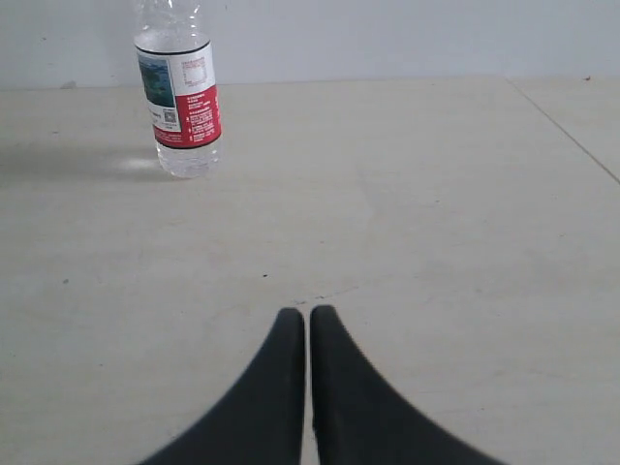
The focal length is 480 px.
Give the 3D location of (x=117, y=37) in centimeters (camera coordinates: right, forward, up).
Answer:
(-23.1, 58.2, 20.9)

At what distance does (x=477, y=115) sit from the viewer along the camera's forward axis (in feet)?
1.967

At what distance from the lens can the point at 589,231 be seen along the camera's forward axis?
0.425 meters

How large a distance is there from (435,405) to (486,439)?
0.103ft

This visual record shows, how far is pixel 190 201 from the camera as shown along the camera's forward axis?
0.430 m

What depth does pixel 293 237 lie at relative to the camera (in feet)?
1.306

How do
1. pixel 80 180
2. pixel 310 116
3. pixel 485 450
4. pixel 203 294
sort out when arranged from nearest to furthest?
pixel 485 450, pixel 203 294, pixel 80 180, pixel 310 116

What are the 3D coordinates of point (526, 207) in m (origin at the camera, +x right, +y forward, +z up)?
(0.203, 0.448, 0.002)

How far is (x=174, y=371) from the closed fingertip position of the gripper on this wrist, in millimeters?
204

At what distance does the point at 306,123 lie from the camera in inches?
22.21

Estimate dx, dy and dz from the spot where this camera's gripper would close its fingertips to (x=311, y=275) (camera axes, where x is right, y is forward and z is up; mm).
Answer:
(1, 245, -16)

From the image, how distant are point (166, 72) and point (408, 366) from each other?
29.6cm

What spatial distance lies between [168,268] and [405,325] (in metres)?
0.180

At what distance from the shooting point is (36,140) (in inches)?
19.73

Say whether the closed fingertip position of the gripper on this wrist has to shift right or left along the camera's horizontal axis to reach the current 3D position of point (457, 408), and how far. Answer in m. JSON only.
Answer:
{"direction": "right", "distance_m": 0.086}

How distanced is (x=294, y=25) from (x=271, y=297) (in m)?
0.389

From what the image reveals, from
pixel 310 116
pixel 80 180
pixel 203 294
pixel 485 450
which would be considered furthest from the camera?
pixel 310 116

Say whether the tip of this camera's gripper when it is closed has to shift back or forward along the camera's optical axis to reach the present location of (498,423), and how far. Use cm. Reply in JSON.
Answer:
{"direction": "forward", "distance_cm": 15.7}

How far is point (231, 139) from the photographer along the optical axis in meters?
0.522

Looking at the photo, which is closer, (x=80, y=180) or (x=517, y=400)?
(x=517, y=400)

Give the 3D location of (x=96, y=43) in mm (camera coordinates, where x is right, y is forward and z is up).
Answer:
(-257, 584, 203)

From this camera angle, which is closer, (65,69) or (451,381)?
(451,381)

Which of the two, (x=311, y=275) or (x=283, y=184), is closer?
(x=311, y=275)

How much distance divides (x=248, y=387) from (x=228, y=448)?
18 mm

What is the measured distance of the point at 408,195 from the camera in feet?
1.501

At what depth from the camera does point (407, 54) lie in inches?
25.45

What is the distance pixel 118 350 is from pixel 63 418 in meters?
0.048
